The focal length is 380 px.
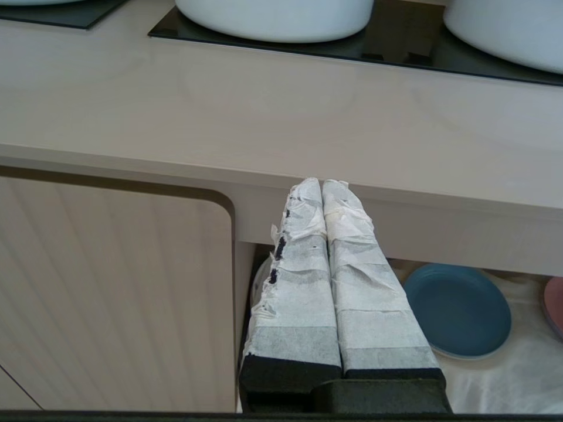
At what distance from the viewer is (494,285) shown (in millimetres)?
690

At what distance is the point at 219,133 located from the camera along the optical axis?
344 millimetres

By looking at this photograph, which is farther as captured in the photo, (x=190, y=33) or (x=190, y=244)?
(x=190, y=33)

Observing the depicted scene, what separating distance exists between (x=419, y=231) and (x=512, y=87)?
285 millimetres

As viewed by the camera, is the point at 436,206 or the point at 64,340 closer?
the point at 436,206

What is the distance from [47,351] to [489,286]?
762mm

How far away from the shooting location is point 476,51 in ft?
1.821

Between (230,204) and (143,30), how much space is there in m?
0.324

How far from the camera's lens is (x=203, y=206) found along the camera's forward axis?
0.333 m

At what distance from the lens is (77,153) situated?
30.9 cm

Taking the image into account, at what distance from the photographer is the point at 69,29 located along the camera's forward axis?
49.7cm

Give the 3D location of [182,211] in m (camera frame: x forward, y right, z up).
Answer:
(0.340, -0.088, -0.001)

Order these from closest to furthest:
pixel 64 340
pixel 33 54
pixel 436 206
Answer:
pixel 436 206 → pixel 33 54 → pixel 64 340

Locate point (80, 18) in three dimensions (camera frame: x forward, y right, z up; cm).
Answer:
(51.7, -27.1, 26.1)

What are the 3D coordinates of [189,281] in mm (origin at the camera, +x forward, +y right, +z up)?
(417, -100, -78)

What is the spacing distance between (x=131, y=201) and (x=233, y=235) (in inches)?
3.81

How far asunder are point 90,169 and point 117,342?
1.040 ft

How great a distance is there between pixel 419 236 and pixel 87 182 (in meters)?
0.298

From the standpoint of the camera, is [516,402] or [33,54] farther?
[516,402]

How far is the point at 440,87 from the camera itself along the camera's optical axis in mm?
460

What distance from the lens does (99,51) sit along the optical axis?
1.493 ft

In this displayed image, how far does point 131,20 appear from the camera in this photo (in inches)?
21.05

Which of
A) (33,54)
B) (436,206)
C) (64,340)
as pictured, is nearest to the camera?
(436,206)
